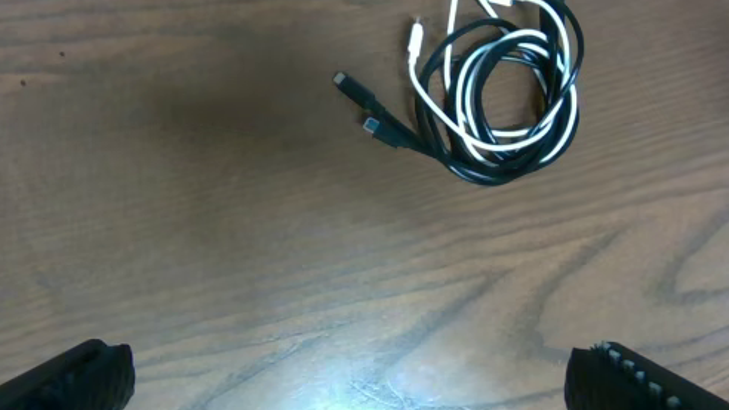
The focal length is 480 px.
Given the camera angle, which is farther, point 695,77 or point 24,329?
point 695,77

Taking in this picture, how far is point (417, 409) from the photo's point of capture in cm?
27.0

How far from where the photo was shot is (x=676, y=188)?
313mm

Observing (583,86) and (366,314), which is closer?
(366,314)

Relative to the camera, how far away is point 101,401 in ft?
0.27

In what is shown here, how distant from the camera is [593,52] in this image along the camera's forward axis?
1.040 feet

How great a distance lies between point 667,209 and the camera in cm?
31.0

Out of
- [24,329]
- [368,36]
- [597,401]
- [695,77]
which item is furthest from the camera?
[695,77]

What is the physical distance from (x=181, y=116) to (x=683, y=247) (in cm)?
31.9

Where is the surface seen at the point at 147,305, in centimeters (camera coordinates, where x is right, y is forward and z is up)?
(-11.6, 25.5, -5.4)

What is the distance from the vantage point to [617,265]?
0.982 feet

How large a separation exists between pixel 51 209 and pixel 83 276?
40 mm

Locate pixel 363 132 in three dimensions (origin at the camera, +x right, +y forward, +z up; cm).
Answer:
(-0.1, 28.6, 4.3)

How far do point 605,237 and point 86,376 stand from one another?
0.30 metres

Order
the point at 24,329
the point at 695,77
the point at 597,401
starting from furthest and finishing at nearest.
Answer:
the point at 695,77 > the point at 24,329 > the point at 597,401

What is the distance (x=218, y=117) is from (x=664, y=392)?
251mm

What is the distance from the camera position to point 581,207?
301mm

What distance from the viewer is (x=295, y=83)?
0.931 ft

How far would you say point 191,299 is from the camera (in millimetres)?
259

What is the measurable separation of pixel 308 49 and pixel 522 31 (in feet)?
0.42

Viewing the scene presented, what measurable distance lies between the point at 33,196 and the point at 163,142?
7.4 cm

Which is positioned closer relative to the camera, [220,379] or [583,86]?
[220,379]

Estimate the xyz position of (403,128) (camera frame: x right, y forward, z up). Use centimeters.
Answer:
(2.2, 27.9, 4.5)
